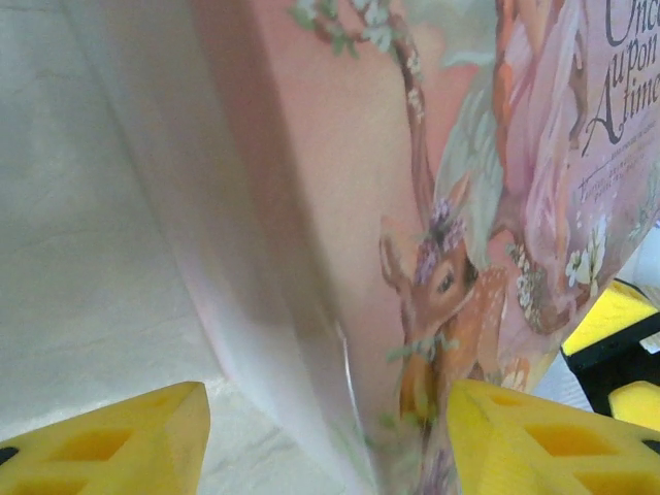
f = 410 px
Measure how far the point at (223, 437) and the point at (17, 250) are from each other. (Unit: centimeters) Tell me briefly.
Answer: My estimate is 10.2 centimetres.
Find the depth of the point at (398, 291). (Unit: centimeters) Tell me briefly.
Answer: It's 7.2 centimetres away.
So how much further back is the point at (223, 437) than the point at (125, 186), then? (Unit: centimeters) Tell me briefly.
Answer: Close to 4.1 centimetres.
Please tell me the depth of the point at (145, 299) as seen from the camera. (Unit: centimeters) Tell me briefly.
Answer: That's 13.1 centimetres.
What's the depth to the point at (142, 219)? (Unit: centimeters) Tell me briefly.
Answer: Roughly 12.5 centimetres.
